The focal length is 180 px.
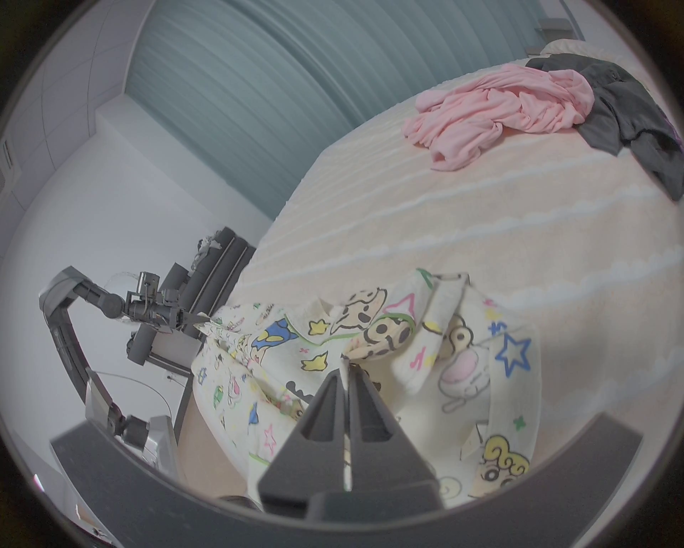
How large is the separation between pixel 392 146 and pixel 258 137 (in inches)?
64.38

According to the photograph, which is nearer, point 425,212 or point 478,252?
point 478,252

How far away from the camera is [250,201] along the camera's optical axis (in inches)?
81.27

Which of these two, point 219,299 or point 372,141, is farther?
point 219,299

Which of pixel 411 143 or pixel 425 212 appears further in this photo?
pixel 411 143

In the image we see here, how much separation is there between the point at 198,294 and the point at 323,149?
1.763 metres

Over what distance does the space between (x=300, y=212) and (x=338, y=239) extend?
0.309 m

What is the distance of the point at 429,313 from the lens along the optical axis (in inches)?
4.14

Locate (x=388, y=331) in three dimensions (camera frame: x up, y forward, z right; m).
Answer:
(-0.032, 0.099, 0.026)

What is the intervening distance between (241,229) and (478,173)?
2266 mm

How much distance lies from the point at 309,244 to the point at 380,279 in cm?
21.0

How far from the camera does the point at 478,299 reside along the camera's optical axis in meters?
0.109

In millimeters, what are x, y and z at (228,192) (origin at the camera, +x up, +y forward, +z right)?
(950, 1839, -1325)

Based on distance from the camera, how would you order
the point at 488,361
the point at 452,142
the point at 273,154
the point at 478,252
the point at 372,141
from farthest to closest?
the point at 273,154 > the point at 372,141 > the point at 452,142 > the point at 478,252 > the point at 488,361

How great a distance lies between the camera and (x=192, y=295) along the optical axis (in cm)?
143.7

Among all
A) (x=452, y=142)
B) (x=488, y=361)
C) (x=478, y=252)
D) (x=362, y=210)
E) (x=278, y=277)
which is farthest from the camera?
(x=278, y=277)

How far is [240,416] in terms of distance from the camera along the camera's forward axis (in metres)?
0.188

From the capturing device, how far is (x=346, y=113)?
3.619ft

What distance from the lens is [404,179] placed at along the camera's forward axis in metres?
0.278

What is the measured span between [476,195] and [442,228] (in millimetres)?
63

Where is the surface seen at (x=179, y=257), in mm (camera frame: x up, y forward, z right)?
(182, 1585, -1757)

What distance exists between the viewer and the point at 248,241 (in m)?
2.022

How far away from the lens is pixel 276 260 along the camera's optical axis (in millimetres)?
432
